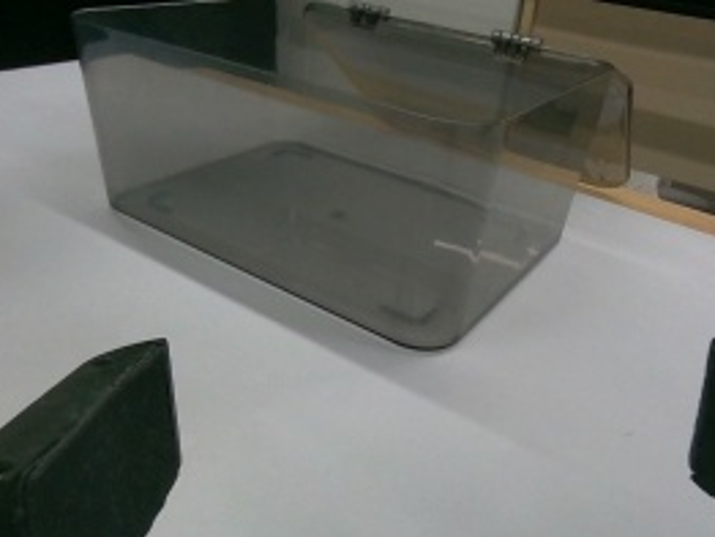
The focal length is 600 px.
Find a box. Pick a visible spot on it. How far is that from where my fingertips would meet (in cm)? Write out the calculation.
Where the fingertips would meet: at (430, 361), depth ≈ 11.2 cm
Box: at (353, 175), depth ≈ 22.3 cm
Ahead = object depth - fingertip depth = 22.3 - 11.2 = 11.1 cm
Right of the fingertips ≈ -2.0 cm
Down from the fingertips ≈ -6.3 cm
Straight-line distance = √(ahead² + right² + down²) = √(11.1² + (-2.0)² + (-6.3)²) = 12.9 cm
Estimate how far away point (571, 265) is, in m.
0.331
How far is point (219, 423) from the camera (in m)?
0.212
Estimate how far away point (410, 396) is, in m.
0.233
